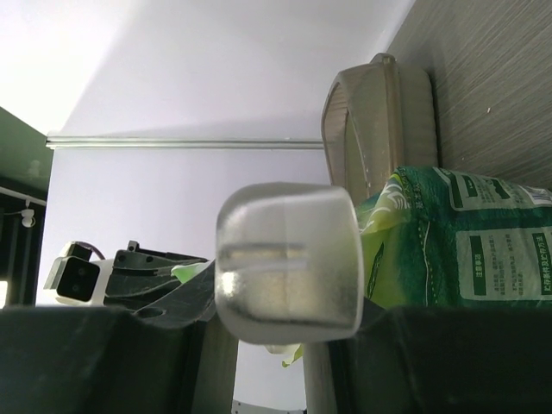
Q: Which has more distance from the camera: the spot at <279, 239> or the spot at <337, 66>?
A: the spot at <337, 66>
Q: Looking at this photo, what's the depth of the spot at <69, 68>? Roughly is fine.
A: roughly 30 inches
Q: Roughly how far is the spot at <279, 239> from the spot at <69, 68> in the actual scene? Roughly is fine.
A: roughly 35 inches
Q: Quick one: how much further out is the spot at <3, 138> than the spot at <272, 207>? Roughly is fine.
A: roughly 96 inches
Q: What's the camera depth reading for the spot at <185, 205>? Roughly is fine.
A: roughly 44 inches
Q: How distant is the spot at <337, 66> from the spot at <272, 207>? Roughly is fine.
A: roughly 30 inches
